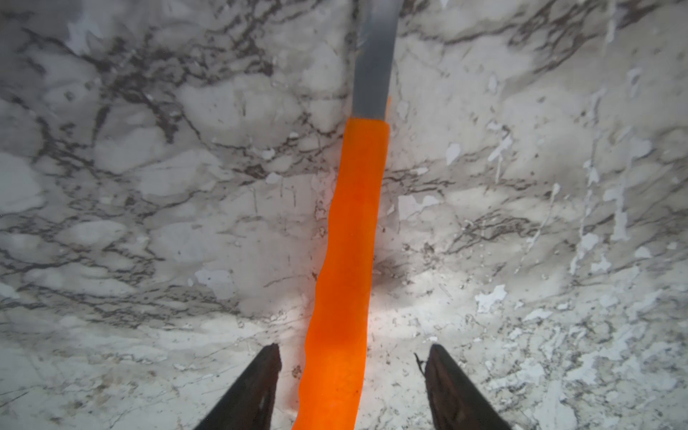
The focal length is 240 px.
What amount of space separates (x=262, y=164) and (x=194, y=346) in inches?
3.51

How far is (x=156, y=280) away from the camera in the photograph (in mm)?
103

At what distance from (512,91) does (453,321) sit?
9.7 centimetres

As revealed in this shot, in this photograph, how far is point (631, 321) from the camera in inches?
4.96

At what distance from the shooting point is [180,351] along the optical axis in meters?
0.115

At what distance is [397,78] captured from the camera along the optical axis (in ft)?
0.282

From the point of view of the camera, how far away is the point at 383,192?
0.098 metres

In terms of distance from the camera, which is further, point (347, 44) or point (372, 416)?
point (372, 416)

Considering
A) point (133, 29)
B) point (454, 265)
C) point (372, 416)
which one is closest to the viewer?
point (133, 29)

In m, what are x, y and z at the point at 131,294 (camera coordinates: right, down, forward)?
(-0.094, 0.031, 0.105)

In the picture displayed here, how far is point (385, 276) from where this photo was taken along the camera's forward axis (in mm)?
109

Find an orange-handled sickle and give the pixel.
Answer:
(350, 242)

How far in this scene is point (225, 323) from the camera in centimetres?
11.2

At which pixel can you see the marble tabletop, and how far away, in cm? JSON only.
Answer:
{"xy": [149, 185], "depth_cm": 9.2}

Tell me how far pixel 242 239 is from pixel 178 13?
74mm

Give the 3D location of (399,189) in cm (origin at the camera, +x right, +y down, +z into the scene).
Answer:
(2.1, -1.1, 9.8)

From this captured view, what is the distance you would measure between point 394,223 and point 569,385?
0.143 m

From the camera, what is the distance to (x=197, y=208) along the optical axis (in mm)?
95
